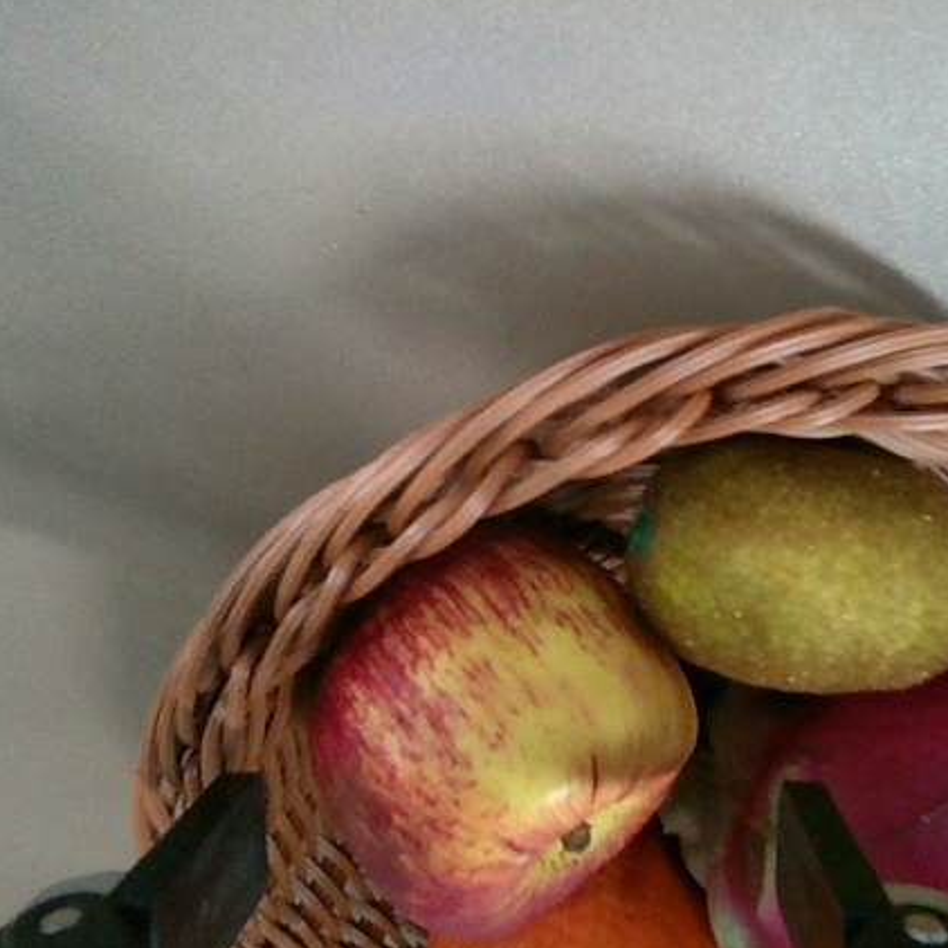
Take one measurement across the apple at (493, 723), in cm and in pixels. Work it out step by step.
Real size ~ 6.5 cm
Endpoints: (351, 852), (628, 603)
Size in the image = sqrt((628 - 351)**2 + (852 - 603)**2) = 372 px
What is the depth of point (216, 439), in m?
0.192
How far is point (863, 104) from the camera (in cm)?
16.9
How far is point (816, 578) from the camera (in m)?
0.140
